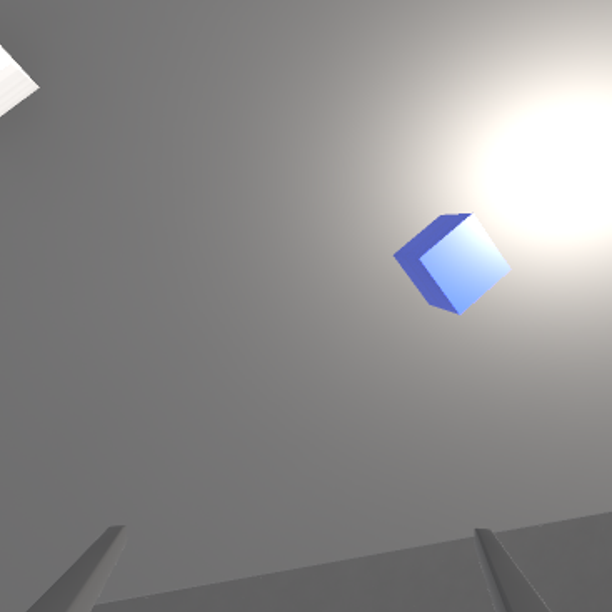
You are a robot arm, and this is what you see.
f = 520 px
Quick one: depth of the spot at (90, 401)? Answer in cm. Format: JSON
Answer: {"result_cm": 19.6}
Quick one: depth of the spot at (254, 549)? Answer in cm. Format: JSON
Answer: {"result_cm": 21.7}
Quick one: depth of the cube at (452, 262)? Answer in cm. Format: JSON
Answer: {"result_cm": 18.7}
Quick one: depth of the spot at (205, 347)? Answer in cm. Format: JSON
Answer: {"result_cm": 20.1}
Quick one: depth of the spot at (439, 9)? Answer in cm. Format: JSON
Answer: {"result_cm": 19.9}
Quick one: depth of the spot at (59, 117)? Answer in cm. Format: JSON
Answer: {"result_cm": 18.0}
